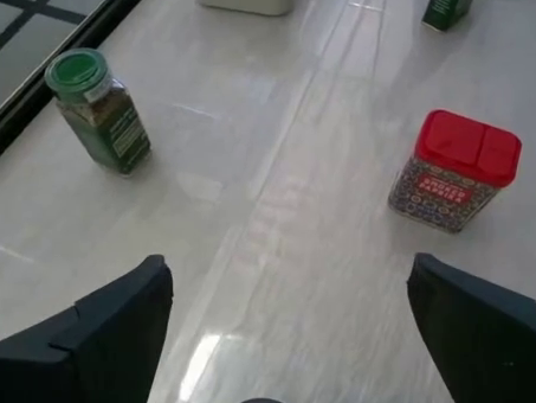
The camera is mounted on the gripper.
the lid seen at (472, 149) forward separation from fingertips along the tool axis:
16.5cm
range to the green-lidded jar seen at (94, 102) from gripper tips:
24.8cm
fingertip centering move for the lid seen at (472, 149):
right by 14.0cm, then up by 0.4cm
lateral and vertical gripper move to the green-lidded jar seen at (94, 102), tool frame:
left by 13.4cm, then up by 3.2cm
